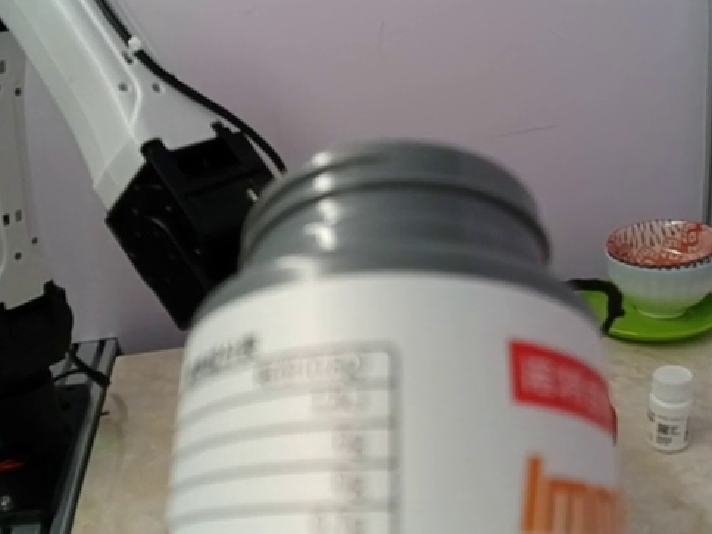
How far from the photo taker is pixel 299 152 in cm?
78.0

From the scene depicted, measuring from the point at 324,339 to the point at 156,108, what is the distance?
0.32m

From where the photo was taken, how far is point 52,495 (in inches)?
20.67

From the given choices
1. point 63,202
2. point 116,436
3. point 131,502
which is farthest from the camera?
point 63,202

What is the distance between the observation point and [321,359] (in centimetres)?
6.7

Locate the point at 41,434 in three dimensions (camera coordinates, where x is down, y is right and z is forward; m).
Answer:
(0.136, -0.253, 0.573)

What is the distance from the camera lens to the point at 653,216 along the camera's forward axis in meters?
0.89

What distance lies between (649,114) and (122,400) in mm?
663

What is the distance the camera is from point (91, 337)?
811 mm

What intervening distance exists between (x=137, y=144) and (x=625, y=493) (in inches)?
15.25

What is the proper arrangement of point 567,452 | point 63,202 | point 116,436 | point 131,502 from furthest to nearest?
point 63,202
point 116,436
point 131,502
point 567,452

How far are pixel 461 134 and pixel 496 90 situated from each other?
6.2cm

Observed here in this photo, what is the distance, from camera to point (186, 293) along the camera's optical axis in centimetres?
34.8

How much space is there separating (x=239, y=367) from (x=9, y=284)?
1.647 ft

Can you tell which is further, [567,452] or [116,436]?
[116,436]

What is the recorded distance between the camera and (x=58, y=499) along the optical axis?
0.53 metres

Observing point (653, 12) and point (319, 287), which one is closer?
point (319, 287)

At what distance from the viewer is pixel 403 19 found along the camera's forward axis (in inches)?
29.71

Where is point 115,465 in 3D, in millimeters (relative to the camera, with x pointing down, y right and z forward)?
(159, -192, 576)

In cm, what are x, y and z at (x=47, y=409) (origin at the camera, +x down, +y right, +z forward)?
(11.6, -24.8, 57.7)

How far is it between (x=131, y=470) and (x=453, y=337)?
55.7cm

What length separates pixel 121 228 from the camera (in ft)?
1.20

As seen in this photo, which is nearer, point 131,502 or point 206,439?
point 206,439
